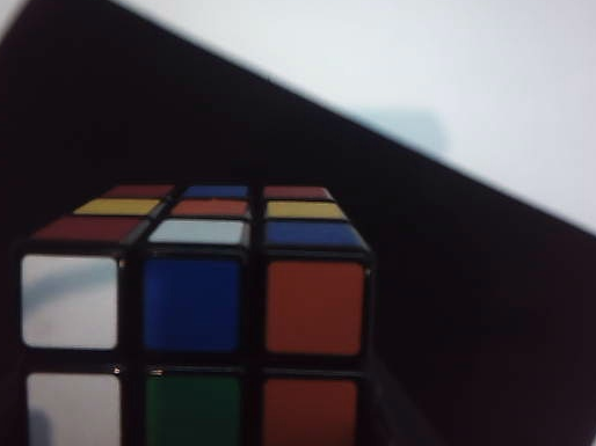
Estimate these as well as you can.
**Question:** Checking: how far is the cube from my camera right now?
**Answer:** 8.3cm

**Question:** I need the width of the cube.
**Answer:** 1.5cm

